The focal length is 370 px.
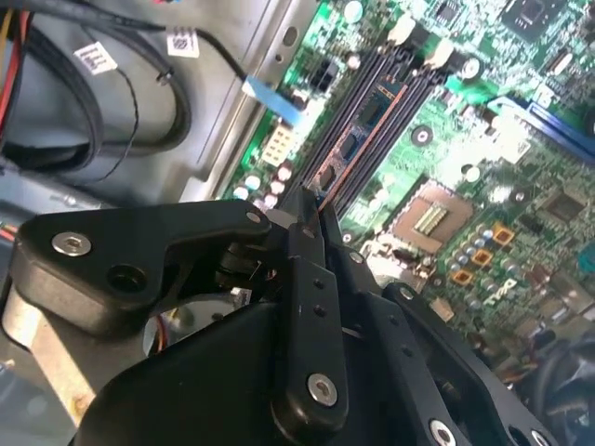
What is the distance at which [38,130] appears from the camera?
0.204m

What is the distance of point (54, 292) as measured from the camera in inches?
2.50

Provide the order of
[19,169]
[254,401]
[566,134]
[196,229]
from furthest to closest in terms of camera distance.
1. [566,134]
2. [19,169]
3. [196,229]
4. [254,401]

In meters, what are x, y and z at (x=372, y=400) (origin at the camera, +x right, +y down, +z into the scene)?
(0.015, 0.035, 0.072)

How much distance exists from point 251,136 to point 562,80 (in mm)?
161

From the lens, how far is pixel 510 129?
194 mm

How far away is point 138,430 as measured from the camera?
5.1 centimetres

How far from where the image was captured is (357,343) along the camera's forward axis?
3.41 inches

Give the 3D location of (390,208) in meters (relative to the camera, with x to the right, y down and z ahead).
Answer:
(0.056, -0.008, 0.221)

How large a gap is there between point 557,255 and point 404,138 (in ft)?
0.455

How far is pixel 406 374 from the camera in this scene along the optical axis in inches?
2.86

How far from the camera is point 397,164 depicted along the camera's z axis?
0.207m

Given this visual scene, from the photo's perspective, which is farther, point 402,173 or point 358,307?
point 402,173

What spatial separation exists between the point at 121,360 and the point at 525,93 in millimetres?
213

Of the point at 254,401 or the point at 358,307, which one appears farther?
the point at 358,307

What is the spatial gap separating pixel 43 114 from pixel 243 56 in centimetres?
11.5

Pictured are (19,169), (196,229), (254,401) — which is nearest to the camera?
(254,401)

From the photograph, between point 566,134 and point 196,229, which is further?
point 566,134

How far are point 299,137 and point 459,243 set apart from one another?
4.94 inches

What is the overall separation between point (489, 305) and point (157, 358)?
26.0cm

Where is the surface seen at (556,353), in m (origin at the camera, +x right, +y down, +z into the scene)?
(0.156, 0.079, 0.219)

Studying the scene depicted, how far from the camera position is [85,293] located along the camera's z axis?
63mm

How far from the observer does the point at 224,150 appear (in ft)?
0.697
